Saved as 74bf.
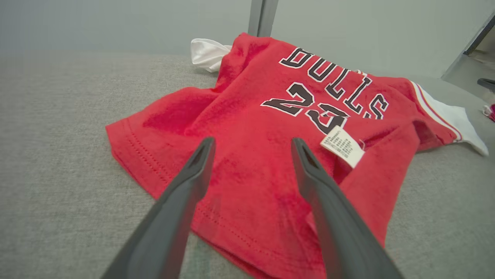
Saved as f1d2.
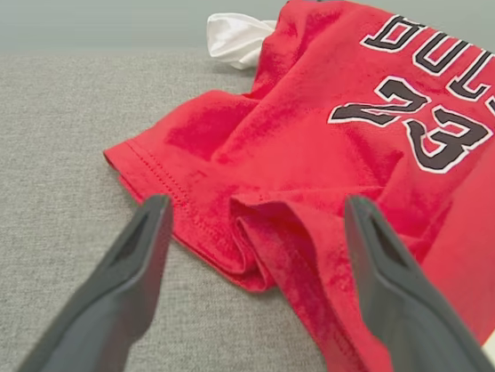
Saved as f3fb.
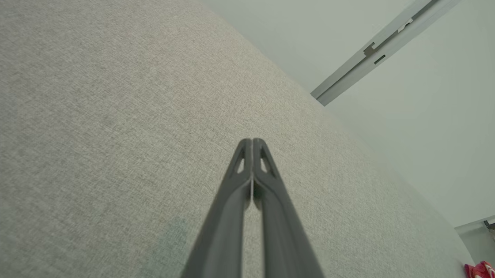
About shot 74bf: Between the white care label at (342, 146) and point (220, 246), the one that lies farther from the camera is the white care label at (342, 146).
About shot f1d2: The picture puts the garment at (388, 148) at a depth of 9.7 in.
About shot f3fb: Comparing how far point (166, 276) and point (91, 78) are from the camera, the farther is point (91, 78).
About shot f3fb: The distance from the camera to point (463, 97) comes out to 25.1 in.
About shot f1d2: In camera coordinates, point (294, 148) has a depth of 10.2 in.
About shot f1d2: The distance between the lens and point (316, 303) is 7.0 in.
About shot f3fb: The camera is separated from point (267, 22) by 24.8 in.
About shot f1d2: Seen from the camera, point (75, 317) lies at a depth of 2.8 in.
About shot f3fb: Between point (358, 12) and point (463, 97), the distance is 17.0 in.
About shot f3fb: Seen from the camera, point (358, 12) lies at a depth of 22.4 in.
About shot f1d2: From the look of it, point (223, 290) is 7.7 in from the camera.
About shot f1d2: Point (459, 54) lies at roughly 13.0 in from the camera.
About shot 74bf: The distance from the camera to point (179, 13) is 20.0 in.
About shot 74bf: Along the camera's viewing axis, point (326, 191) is 2.8 in out.
